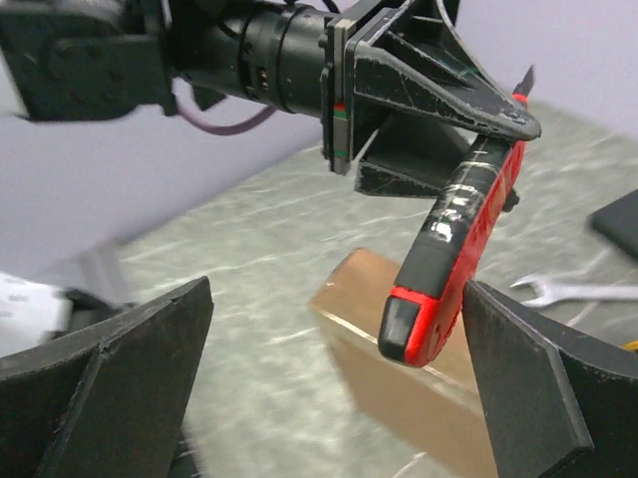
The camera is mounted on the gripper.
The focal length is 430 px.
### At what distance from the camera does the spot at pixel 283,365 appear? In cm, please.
47.9 centimeters

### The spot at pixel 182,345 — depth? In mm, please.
131 millimeters

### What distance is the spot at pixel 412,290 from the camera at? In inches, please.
5.4 inches

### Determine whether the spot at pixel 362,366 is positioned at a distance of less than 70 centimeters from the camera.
Yep

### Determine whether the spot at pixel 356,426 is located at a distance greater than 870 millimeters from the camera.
Nope

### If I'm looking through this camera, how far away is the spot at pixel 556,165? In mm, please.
591 millimeters

